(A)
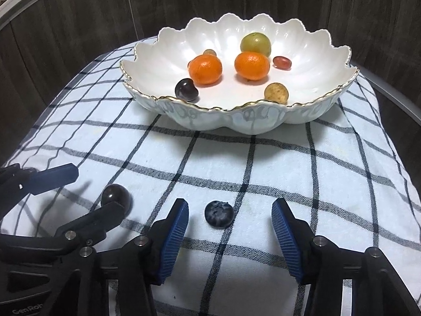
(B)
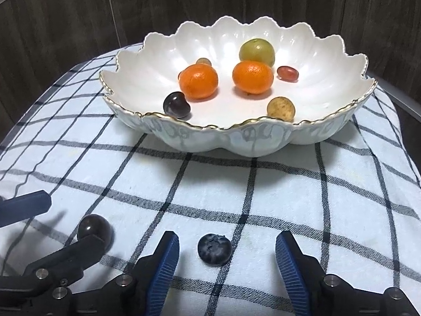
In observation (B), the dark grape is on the left.
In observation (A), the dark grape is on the left.
